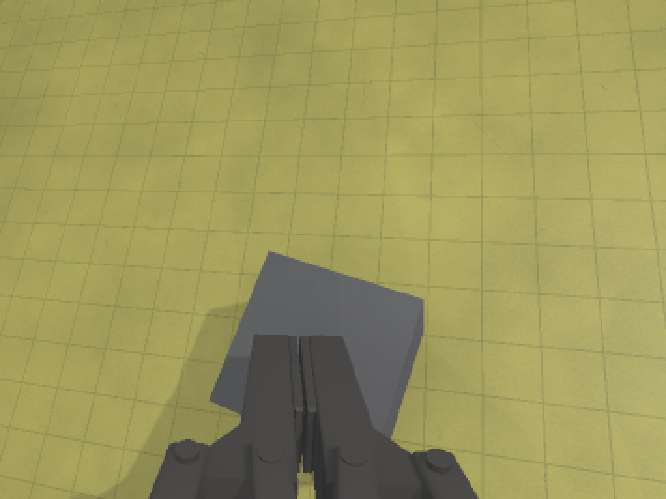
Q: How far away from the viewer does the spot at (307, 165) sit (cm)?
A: 22.6 cm.
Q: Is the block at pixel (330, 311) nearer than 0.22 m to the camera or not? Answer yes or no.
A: Yes.
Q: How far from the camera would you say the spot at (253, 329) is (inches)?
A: 6.3 in.
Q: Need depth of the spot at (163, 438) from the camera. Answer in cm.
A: 19.8 cm.
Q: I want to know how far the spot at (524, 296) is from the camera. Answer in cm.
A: 19.9 cm.
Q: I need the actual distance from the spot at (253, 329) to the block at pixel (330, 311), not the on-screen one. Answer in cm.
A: 2.3 cm.
